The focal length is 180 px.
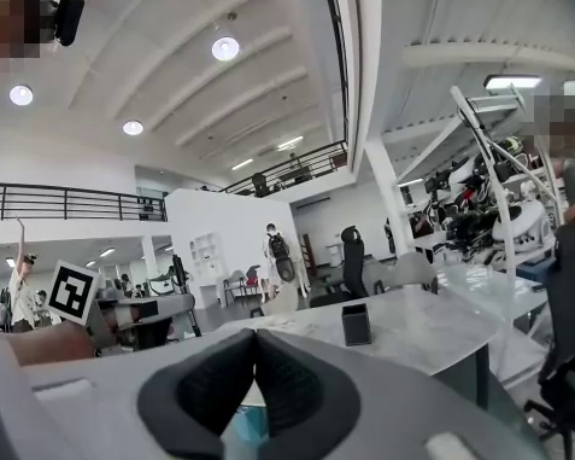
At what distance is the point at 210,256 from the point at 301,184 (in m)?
3.497

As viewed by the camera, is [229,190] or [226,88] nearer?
[226,88]

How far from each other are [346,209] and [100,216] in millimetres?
7564

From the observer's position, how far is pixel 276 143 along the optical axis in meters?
8.363

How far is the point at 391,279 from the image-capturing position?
5.261 feet

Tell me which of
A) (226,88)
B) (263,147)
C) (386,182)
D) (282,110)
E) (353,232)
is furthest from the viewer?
(263,147)

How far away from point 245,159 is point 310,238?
544.7cm

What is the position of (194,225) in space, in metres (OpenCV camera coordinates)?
(-2.720, -0.165, 4.902)

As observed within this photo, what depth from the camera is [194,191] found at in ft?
16.213

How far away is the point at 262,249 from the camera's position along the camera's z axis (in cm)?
440.4

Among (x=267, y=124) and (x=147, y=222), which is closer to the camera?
(x=147, y=222)

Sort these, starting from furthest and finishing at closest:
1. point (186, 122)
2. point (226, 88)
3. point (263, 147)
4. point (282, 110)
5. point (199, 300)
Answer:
point (263, 147), point (282, 110), point (186, 122), point (226, 88), point (199, 300)

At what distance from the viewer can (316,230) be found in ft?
20.998

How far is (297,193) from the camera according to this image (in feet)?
18.609

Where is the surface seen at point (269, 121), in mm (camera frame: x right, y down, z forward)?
(-617, -4455, 6880)

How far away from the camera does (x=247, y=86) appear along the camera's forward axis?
5.202 meters

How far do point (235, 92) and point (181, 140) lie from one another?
2.969 m

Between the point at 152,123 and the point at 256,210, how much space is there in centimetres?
521.7

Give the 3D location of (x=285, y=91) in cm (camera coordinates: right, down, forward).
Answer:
(7.9, -492.1, 568.3)

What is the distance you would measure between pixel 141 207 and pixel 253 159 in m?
5.908

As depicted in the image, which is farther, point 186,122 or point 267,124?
point 267,124

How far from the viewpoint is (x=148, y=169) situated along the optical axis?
541.6cm

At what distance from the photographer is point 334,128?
6.910 meters
